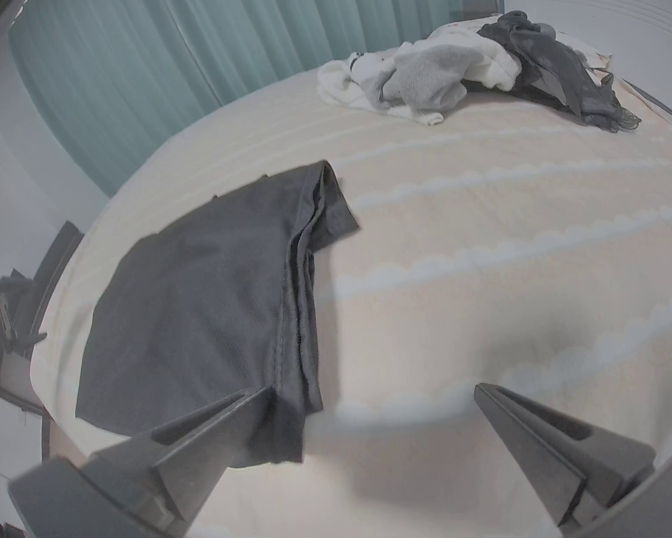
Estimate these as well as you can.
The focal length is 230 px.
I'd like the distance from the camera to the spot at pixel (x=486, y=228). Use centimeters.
12.9
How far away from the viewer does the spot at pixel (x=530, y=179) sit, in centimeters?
13.8
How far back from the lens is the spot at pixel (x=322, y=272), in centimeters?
15.2
